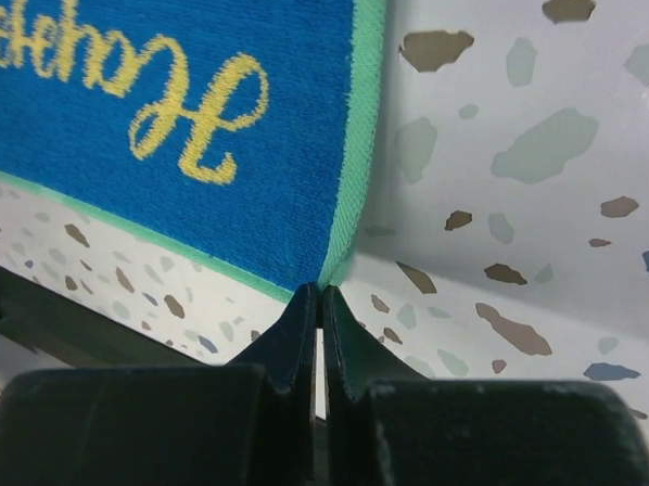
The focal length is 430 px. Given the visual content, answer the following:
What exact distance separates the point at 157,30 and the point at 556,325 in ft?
0.568

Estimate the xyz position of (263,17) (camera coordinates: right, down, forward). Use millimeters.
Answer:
(-19, -69, 130)

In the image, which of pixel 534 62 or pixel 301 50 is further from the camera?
pixel 301 50

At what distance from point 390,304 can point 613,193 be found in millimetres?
89

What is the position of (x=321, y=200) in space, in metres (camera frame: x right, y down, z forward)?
(-0.001, -0.015, 0.146)

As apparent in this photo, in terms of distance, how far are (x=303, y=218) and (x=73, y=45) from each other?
0.119 metres

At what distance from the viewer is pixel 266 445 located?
4.3cm

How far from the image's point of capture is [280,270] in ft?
0.550

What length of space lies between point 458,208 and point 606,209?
4.0 cm

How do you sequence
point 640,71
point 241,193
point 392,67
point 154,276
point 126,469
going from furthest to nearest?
1. point 154,276
2. point 241,193
3. point 392,67
4. point 640,71
5. point 126,469

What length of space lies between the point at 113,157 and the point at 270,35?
9.9 centimetres

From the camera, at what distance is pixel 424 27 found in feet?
0.367

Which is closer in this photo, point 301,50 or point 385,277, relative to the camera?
point 301,50

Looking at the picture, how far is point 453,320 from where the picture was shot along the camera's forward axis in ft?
0.544

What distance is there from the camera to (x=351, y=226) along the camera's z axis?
5.59 inches

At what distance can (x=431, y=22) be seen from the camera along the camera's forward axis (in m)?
0.110

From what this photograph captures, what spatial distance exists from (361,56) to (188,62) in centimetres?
6.6

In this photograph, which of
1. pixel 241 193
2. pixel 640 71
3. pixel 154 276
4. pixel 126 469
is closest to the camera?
pixel 126 469

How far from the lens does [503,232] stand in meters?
0.135

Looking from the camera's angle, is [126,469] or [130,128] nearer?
[126,469]

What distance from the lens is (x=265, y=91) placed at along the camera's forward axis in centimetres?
14.0

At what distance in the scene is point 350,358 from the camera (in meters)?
0.083

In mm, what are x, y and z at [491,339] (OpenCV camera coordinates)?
(64, 37, 162)
